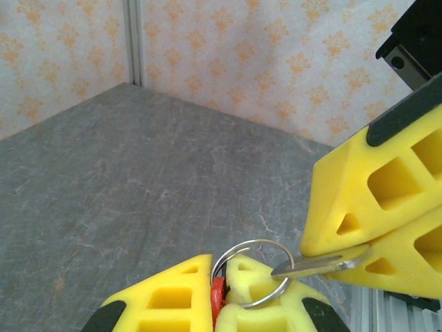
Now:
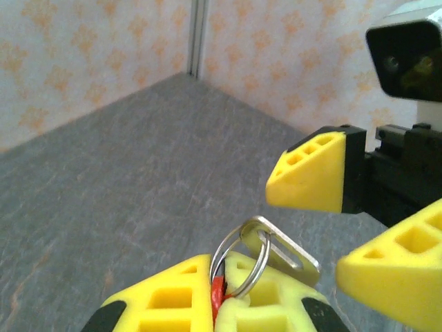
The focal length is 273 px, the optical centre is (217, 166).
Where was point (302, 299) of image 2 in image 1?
on the gripper
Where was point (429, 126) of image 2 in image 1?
moved
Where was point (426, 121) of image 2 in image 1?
moved
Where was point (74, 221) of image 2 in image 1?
[15, 234]
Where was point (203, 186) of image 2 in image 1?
[156, 180]
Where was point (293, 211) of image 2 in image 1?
[250, 189]
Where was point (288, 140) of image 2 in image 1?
[237, 128]
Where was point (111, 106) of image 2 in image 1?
[51, 119]
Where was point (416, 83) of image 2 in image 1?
moved
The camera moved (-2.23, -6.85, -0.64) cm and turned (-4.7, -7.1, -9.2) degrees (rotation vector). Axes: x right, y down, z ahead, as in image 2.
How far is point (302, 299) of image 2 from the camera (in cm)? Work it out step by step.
In image 1: it moves with the camera, so can't triangulate
Depth by eye ≈ 6.3 cm
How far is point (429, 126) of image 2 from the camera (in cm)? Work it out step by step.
In image 1: it moved, so can't triangulate
Depth by eye ≈ 14.9 cm
